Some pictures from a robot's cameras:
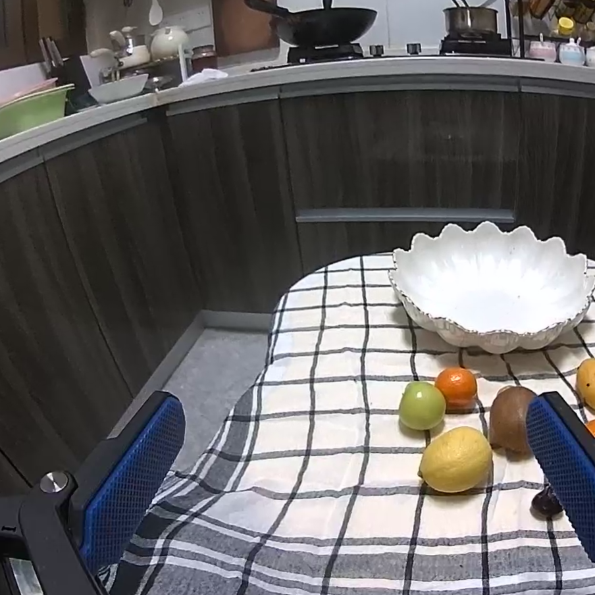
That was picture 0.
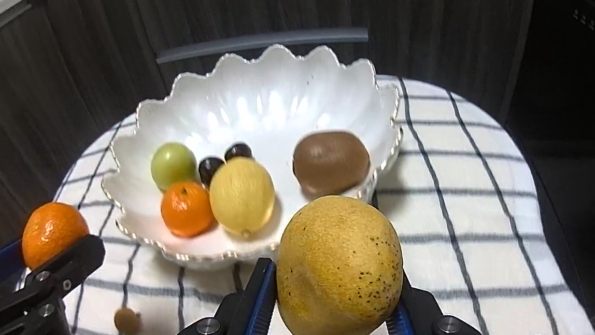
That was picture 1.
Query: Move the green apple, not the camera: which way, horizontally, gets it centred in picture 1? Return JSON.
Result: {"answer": "right"}
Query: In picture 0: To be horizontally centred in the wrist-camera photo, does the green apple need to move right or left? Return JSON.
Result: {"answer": "left"}
